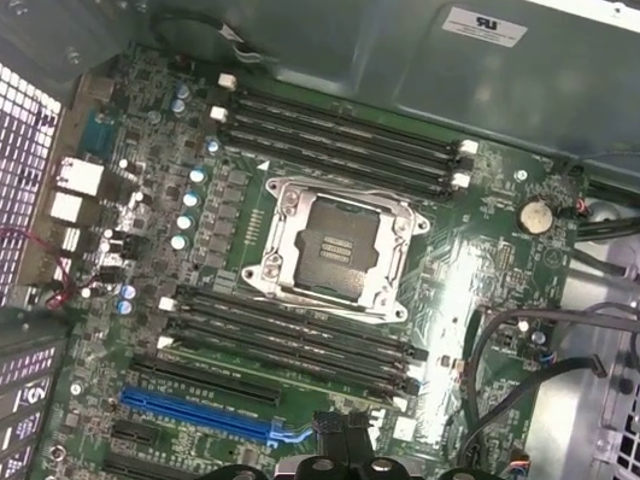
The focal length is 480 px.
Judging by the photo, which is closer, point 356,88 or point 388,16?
point 388,16

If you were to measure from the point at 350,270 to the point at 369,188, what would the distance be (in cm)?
5.2

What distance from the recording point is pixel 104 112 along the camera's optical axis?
11.45 inches

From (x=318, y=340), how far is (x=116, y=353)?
124 millimetres

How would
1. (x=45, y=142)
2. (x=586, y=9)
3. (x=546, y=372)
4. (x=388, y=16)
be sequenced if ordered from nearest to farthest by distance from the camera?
(x=586, y=9) → (x=388, y=16) → (x=45, y=142) → (x=546, y=372)

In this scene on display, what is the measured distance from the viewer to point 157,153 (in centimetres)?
29.4

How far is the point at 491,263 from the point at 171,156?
0.687 ft

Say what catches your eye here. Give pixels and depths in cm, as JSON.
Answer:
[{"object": "motherboard", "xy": [330, 308], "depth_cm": 28.9}, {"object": "processor socket", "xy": [330, 247], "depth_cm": 29.1}]

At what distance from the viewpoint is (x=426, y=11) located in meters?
0.19

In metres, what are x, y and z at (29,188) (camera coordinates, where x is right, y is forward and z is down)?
(-0.152, 0.247, -0.027)

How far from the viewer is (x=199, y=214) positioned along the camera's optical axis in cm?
29.2

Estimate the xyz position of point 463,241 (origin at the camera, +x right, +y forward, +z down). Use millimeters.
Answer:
(89, 296, 1)

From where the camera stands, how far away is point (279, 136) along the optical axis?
295 millimetres

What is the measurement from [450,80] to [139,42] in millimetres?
192

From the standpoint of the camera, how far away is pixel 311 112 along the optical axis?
295 millimetres

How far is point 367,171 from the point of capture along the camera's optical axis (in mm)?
294

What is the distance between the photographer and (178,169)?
29.4 cm

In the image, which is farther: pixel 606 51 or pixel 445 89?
pixel 445 89
